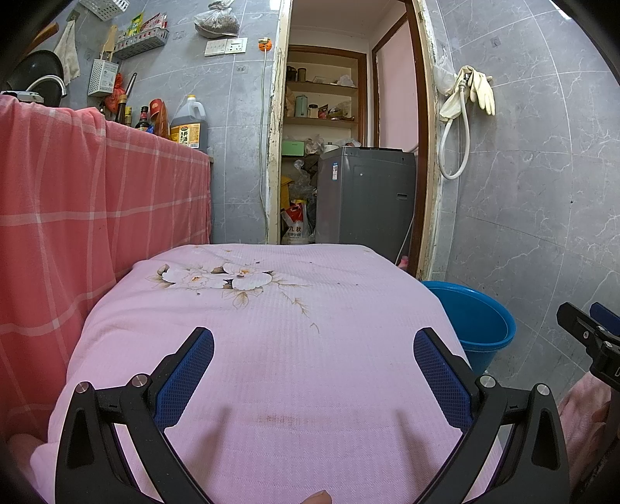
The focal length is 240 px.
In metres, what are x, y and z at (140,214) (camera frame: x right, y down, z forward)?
(-0.311, -0.085, 0.345)

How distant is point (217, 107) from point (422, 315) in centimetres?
92.7

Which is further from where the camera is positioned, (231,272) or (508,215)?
(508,215)

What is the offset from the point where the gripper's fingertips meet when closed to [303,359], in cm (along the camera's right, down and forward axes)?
(-0.6, 4.1, 4.1)

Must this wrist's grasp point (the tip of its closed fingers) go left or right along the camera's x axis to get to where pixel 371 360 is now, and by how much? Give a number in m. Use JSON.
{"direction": "right", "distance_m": 0.048}

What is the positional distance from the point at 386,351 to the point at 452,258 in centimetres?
104.3

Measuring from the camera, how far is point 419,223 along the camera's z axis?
107.4cm

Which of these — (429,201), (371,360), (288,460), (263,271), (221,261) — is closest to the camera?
(288,460)

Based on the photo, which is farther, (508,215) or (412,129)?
(412,129)

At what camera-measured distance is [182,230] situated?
0.55 m

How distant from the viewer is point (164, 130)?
589 mm

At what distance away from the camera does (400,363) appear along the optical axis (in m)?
0.17

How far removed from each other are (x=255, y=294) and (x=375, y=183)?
120.6 cm

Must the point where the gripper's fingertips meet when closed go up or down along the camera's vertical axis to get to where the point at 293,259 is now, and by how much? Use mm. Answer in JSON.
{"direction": "up", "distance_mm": 38}

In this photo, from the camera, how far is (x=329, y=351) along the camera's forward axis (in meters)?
0.18

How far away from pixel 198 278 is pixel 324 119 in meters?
2.11

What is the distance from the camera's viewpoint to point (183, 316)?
0.681 ft

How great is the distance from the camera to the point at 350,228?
4.367ft

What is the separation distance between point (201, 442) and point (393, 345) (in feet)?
0.55

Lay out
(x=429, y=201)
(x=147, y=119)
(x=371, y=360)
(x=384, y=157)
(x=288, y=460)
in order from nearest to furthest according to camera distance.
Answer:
(x=288, y=460) → (x=371, y=360) → (x=147, y=119) → (x=429, y=201) → (x=384, y=157)

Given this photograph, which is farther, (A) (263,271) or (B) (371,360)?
(A) (263,271)

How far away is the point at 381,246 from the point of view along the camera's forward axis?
1.40 m

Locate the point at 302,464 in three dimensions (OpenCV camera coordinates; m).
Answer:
(-0.005, 0.108, 0.092)

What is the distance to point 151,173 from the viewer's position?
13.78 inches

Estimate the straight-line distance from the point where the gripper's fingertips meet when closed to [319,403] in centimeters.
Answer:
5.6

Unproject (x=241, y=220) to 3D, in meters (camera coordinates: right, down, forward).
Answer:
(-0.265, -0.158, 0.866)

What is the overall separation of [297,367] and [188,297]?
0.514 ft
